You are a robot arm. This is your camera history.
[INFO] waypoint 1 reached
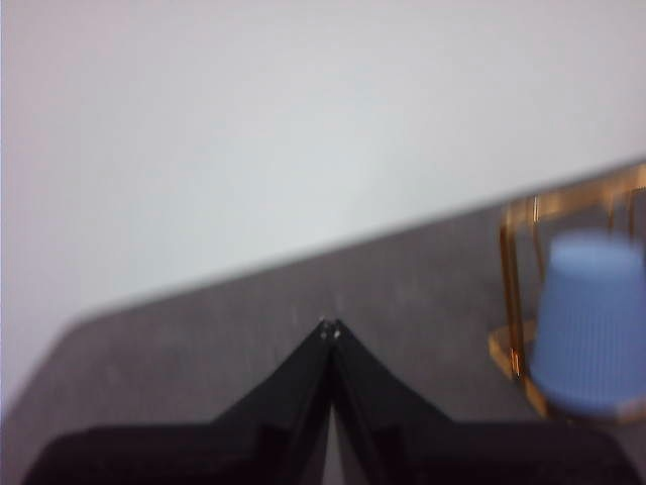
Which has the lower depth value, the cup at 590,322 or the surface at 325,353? the surface at 325,353
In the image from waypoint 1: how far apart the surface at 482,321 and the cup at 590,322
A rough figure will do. around 207 millimetres
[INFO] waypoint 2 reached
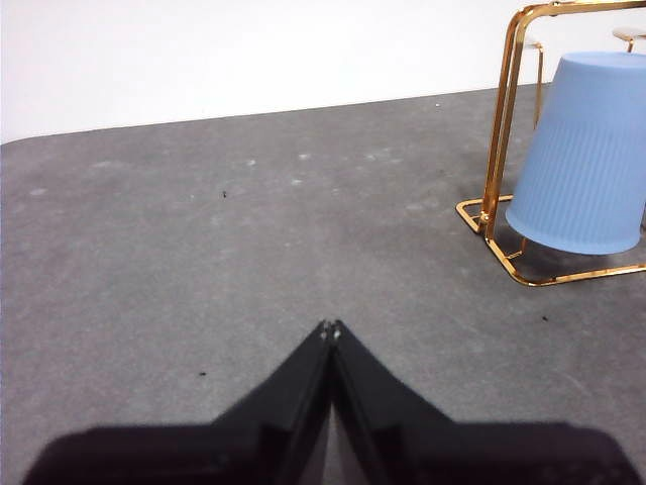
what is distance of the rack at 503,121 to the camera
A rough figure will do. around 336 millimetres
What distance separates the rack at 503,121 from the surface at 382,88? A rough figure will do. around 416 millimetres
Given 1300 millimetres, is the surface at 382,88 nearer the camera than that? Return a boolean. true
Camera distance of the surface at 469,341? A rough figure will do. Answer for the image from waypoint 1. around 481 millimetres
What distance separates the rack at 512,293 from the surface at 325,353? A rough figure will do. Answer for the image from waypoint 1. around 314 millimetres
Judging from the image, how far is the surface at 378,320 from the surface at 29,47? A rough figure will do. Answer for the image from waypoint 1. around 582 millimetres
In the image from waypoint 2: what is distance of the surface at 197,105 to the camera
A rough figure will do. around 680 millimetres
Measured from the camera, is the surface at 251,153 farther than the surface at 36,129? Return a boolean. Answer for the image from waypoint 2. false
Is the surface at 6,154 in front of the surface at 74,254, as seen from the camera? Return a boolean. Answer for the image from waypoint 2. false
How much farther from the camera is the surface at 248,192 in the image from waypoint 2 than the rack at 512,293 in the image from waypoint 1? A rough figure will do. 89 millimetres
